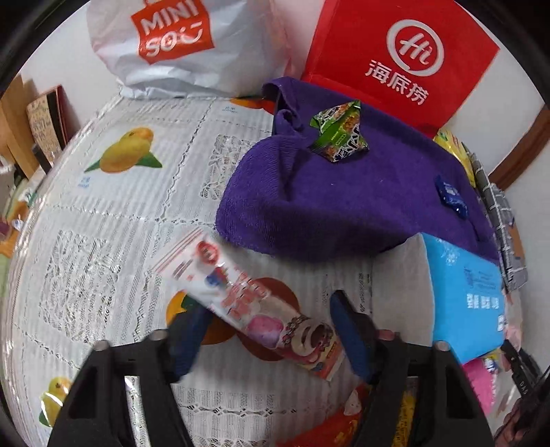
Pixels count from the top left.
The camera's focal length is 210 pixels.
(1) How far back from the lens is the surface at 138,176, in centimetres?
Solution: Roughly 14.6 cm
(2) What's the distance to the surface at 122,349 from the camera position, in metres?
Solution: Roughly 0.063 m
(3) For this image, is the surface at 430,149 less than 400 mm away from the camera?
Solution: Yes
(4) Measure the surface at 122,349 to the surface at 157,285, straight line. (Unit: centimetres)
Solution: Roughly 5.7 cm
